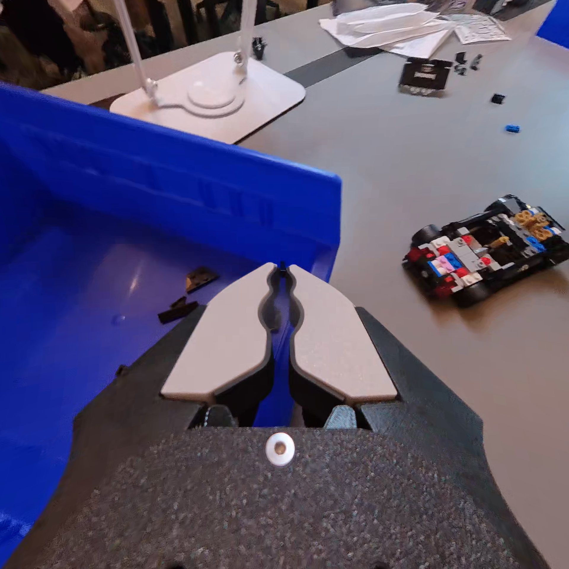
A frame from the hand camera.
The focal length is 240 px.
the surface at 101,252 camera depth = 22 cm
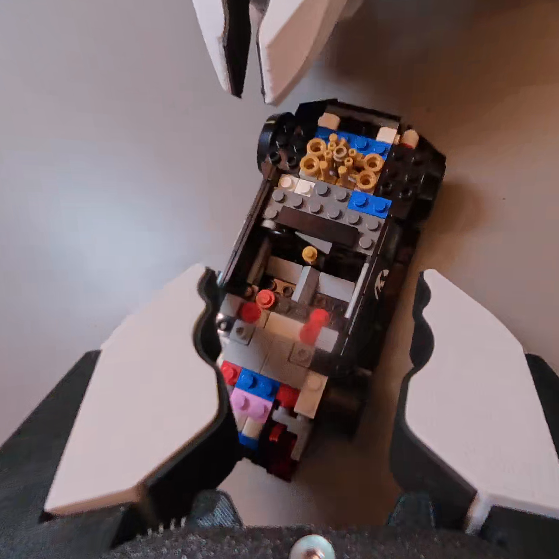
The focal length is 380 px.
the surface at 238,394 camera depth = 14 cm
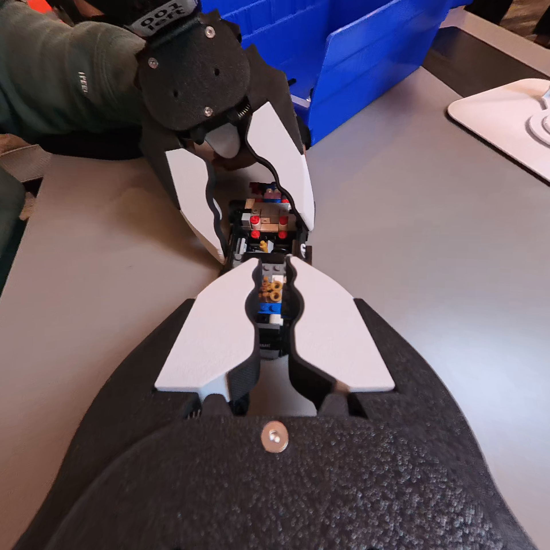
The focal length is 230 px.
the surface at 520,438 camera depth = 14 cm
